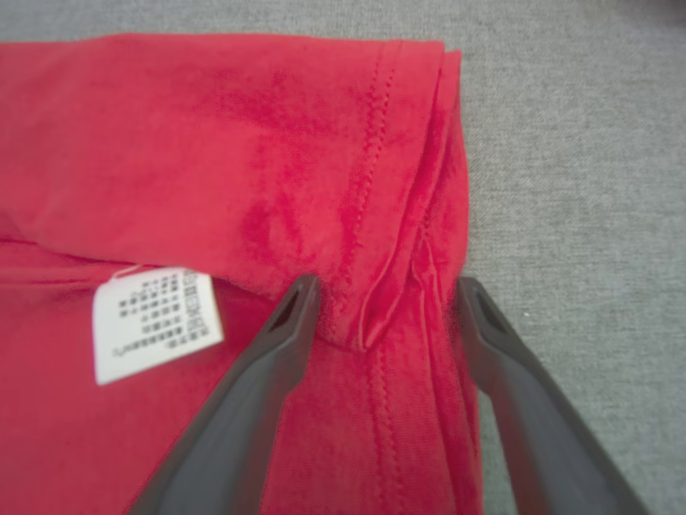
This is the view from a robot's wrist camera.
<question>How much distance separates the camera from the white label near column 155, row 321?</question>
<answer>82 millimetres</answer>
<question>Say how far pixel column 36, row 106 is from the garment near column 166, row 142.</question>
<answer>51 millimetres</answer>
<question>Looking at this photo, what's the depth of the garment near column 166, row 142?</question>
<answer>112 millimetres</answer>
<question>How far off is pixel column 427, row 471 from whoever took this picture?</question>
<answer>86 millimetres</answer>
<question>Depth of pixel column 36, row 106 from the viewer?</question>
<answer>120 millimetres</answer>
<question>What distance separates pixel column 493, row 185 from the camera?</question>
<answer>106 millimetres</answer>
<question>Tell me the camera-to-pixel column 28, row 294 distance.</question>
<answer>107 millimetres</answer>
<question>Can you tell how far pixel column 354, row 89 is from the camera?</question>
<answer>104 millimetres</answer>
